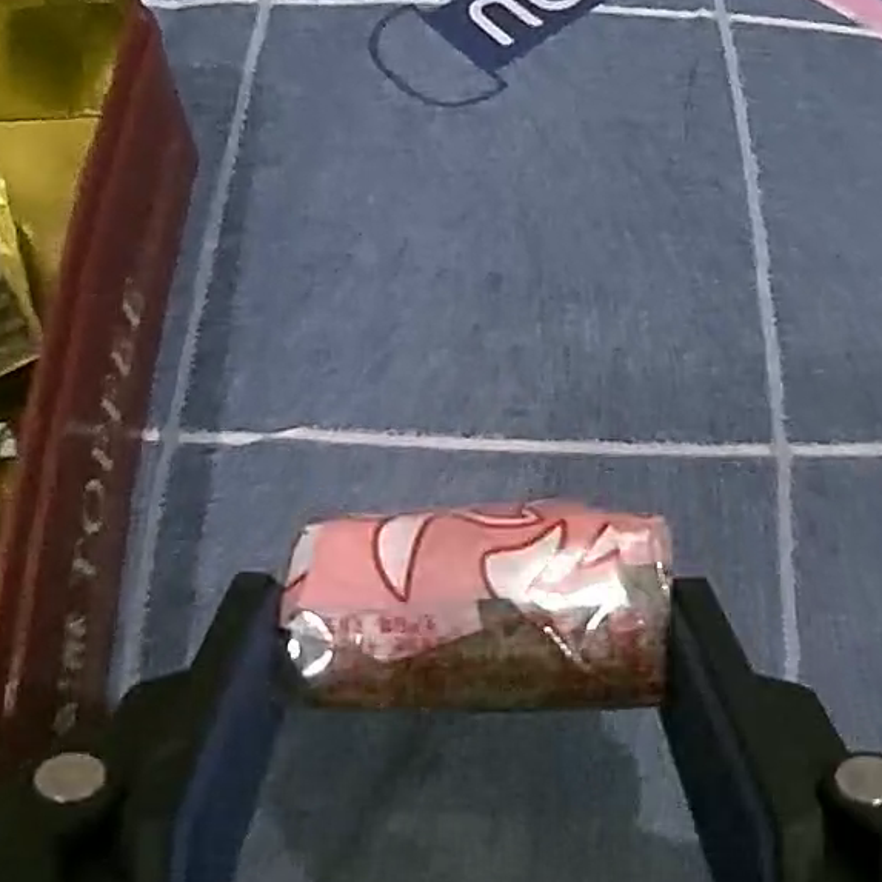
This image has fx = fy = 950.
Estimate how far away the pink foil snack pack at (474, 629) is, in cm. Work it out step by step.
Actual size ≈ 2.4 cm
Endpoints: (473, 508), (476, 709)
Size in the image = √((476 − 473)² + (709 − 508)²) = 201 px
Distance = focal length × actual size ÷ size in the image = 950 × 2.4 ÷ 201 = 11.3 cm
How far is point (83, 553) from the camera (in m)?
0.15
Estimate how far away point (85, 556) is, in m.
0.15
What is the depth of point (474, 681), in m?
0.10
